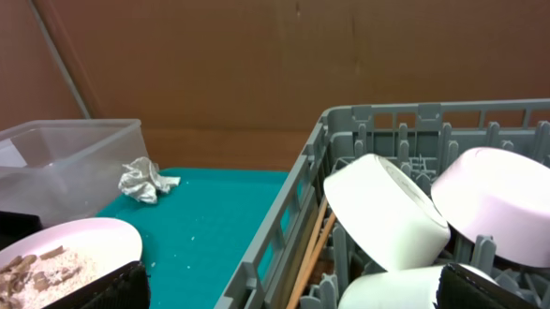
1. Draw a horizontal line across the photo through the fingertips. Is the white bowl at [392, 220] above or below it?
above
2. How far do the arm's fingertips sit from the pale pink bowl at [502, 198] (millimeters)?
214 millimeters
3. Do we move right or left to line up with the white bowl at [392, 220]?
right
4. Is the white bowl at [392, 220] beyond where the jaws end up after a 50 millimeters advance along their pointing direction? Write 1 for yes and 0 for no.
1
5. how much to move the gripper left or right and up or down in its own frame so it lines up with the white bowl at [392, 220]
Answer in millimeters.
73 millimeters right; 57 millimeters down
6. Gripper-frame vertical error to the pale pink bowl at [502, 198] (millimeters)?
47 millimeters down
